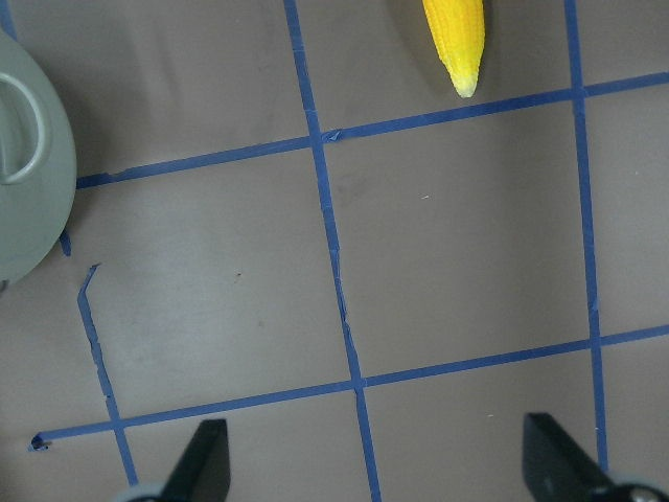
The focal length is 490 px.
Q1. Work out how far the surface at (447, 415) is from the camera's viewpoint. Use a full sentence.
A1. The photo places the surface at (447, 415) at a depth of 19.3 inches.

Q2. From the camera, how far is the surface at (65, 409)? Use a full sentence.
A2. The distance from the camera to the surface at (65, 409) is 18.9 inches.

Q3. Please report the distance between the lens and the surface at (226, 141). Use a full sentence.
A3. As far as I can tell, the surface at (226, 141) is 17.0 inches from the camera.

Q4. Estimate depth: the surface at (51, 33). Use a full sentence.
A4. The distance between the lens and the surface at (51, 33) is 16.2 inches.

